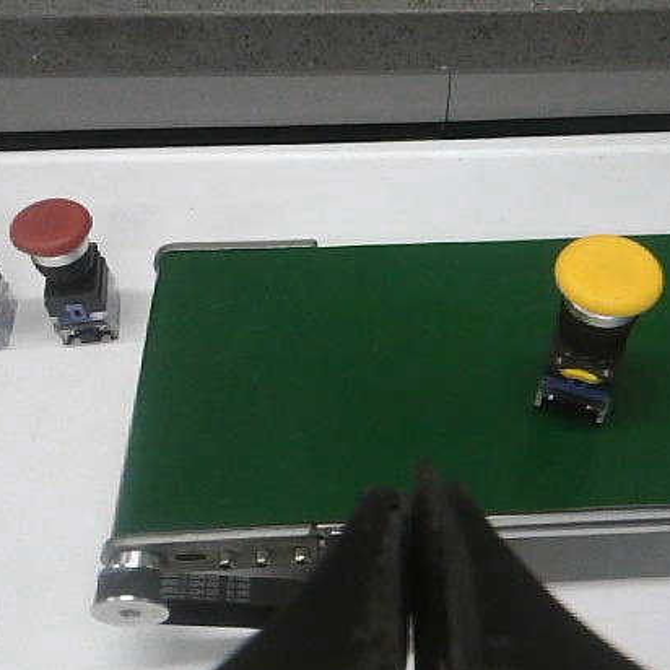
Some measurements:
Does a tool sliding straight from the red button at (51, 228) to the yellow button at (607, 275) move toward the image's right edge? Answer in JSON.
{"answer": "yes"}

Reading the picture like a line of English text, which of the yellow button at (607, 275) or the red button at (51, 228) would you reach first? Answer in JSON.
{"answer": "the red button"}

